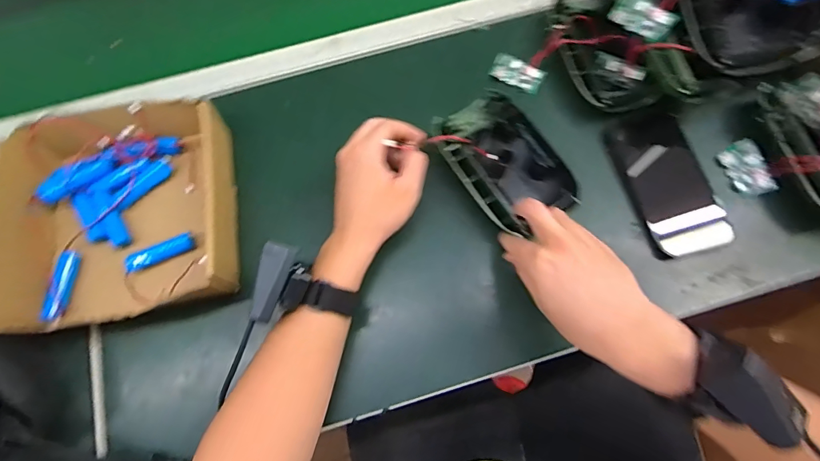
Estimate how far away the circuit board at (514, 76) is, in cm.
51.4
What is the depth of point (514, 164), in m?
0.440
